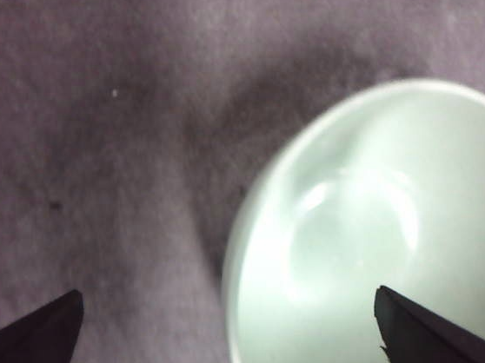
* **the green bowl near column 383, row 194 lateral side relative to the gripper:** right
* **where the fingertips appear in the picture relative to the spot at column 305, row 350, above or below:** above
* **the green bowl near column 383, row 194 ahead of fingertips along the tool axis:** 65 millimetres
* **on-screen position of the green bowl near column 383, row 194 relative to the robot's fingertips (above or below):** above
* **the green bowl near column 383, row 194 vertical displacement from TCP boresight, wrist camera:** up by 12 millimetres
